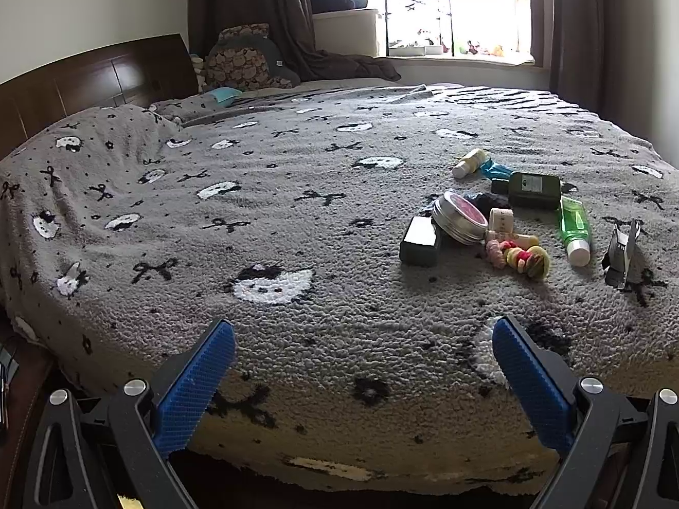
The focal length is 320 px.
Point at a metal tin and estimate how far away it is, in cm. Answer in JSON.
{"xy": [455, 214], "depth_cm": 33.8}
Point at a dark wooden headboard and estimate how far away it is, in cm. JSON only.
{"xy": [140, 72], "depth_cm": 112.5}
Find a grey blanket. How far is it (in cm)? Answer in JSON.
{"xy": [129, 228], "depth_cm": 46.1}
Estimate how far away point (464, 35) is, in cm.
206.2
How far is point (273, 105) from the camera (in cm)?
119.6
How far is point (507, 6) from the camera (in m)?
1.733
